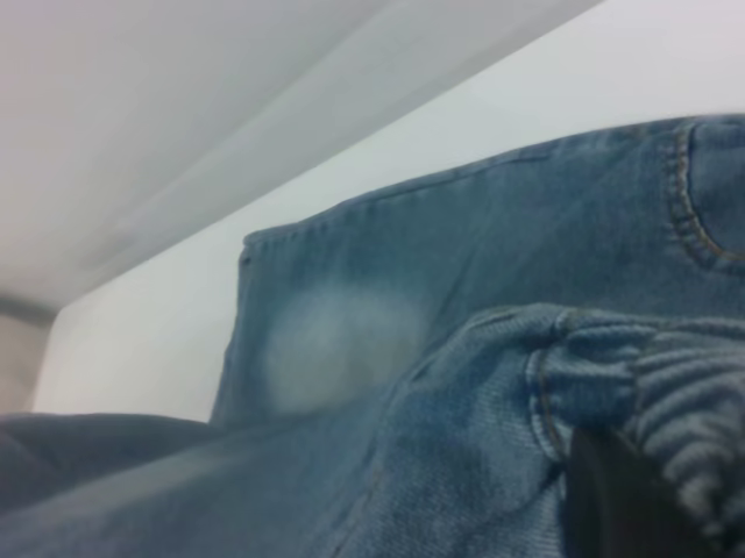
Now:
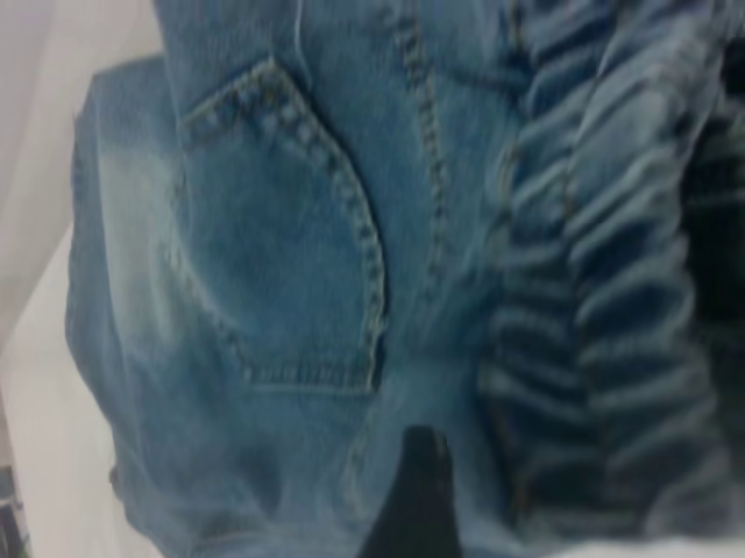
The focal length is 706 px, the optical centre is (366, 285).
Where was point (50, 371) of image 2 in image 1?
[139, 332]
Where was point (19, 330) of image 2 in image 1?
[110, 290]
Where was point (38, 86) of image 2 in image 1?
[292, 84]
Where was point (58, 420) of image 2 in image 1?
[127, 379]
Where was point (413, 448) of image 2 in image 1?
on the gripper
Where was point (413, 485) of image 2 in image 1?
on the gripper
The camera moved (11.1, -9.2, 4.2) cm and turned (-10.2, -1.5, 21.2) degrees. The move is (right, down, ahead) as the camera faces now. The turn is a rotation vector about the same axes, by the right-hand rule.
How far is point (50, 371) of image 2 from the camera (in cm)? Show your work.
Match in image 1: (139, 332)
Lens distortion: small
With the camera's turn undone = (139, 332) rotated by (10.2, 1.5, -21.2) degrees = (169, 284)
Disparity in x = 169 - 50 = 119 px
Pixels from centre = 169 - 366 = -197 px
Depth = (focal length · move right - pixels from centre · move ahead) / disparity = (706 · 11.1 - (-197) · 4.2) / 119 = (7836.6 - (-827.4)) / 119 = 8664 / 119 = 72.8 cm
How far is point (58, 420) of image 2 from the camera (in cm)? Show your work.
Match in image 1: (127, 379)
Lens distortion: small
With the camera's turn undone = (127, 379) rotated by (10.2, 1.5, -21.2) degrees = (177, 330)
Disparity in x = 177 - 58 = 119 px
Pixels from centre = 177 - 366 = -189 px
Depth = (focal length · move right - pixels from centre · move ahead) / disparity = (706 · 11.1 - (-189) · 4.2) / 119 = (7836.6 - (-793.8)) / 119 = 8630.4 / 119 = 72.5 cm
